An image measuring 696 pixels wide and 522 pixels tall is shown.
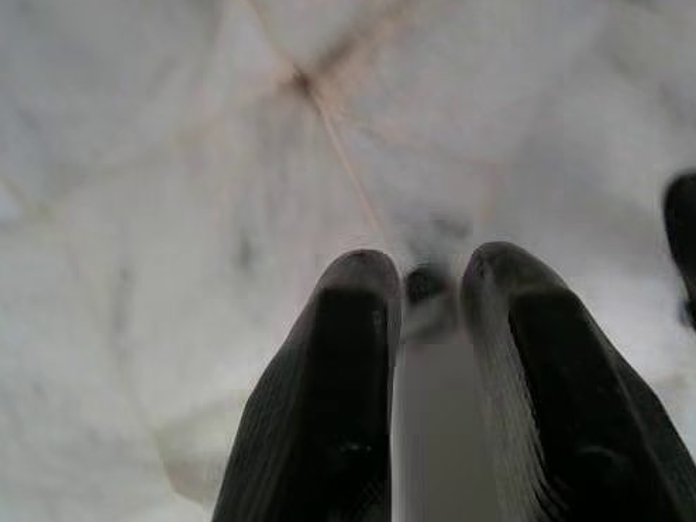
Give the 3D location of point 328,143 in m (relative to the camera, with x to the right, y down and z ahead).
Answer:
(-0.022, -0.138, 0.666)

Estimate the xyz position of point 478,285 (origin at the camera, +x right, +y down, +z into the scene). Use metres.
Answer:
(0.021, 0.004, 0.090)

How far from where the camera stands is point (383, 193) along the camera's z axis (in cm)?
66.1

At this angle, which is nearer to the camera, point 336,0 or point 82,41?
point 336,0

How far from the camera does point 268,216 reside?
0.688 m

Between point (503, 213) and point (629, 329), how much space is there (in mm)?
195

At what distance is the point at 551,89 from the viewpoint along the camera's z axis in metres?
0.619

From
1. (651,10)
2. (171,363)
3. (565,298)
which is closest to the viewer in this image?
(565,298)

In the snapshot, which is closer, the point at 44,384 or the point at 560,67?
the point at 560,67

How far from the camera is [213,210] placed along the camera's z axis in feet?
2.294

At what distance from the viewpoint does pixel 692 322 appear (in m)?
0.608

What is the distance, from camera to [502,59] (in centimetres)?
62.4

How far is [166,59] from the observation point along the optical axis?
0.699 m

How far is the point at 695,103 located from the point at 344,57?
0.398m

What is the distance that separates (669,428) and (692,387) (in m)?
0.681

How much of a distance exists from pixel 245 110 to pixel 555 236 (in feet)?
1.282

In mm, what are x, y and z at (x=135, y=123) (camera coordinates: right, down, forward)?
(-260, -169, 712)

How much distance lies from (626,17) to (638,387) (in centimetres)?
66.5

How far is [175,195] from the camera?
70.6cm

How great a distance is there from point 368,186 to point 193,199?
0.214m

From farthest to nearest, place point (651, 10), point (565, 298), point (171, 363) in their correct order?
point (171, 363)
point (651, 10)
point (565, 298)

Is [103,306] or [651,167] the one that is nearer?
[651,167]

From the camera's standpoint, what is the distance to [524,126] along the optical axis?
2.058 ft
